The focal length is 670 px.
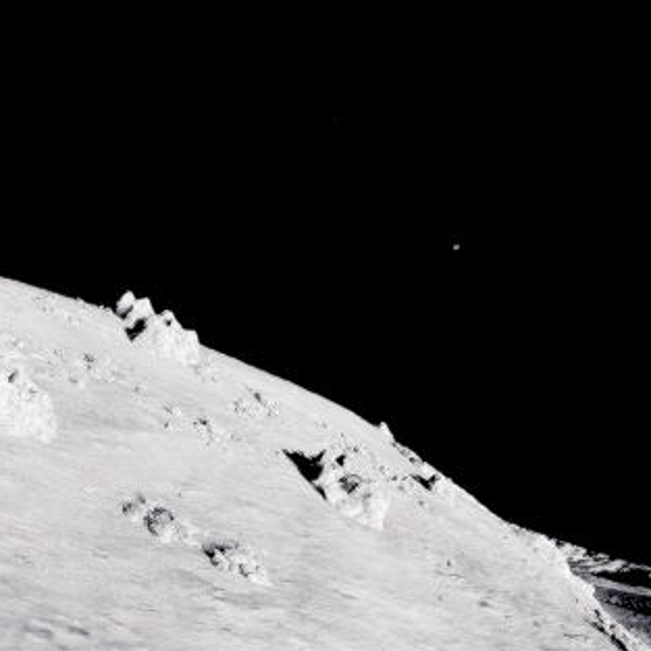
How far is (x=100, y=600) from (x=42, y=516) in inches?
197

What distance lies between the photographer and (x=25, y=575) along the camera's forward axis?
18.6m

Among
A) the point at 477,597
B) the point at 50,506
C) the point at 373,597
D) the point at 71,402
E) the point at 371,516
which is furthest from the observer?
the point at 371,516

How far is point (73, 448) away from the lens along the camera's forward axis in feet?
100

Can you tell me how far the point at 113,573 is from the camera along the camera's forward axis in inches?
844

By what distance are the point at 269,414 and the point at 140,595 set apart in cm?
3556

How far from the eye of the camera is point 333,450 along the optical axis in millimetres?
59682

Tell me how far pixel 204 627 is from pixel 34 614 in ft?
19.8

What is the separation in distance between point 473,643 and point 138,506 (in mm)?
17462

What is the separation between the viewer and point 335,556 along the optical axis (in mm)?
34749

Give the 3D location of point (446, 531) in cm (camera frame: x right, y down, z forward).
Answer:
(959, 1721, 5575)

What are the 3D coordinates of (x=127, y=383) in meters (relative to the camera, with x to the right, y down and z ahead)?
(-13.69, 4.15, 44.12)

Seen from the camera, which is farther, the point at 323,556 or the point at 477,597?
the point at 477,597

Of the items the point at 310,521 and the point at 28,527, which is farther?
the point at 310,521

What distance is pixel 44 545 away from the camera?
68.4ft

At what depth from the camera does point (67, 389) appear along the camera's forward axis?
124ft

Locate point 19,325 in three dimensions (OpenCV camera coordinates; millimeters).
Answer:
(-21814, 153, 44955)

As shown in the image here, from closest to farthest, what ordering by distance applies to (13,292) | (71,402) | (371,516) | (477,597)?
(71,402) → (477,597) → (371,516) → (13,292)

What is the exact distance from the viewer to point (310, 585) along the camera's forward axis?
29.4 meters

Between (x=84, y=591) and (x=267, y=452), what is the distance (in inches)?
1094

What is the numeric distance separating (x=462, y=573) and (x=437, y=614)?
11138mm

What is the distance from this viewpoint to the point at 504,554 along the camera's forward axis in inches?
2376

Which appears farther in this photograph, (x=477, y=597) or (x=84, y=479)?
(x=477, y=597)
